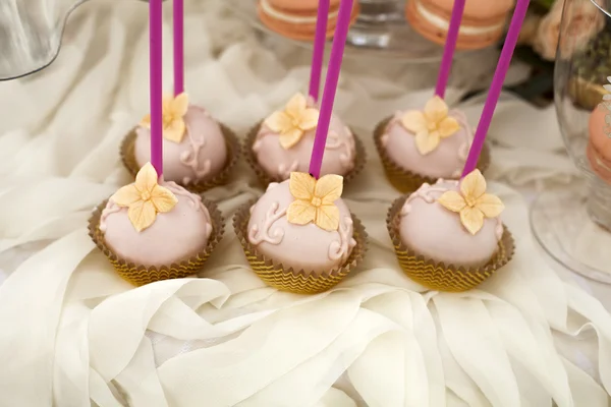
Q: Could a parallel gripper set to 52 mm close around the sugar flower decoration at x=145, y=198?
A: yes
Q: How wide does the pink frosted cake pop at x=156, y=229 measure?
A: The true width of the pink frosted cake pop at x=156, y=229 is 48 mm.
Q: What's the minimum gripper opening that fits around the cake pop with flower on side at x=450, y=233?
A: The cake pop with flower on side at x=450, y=233 has a width of 46 mm.
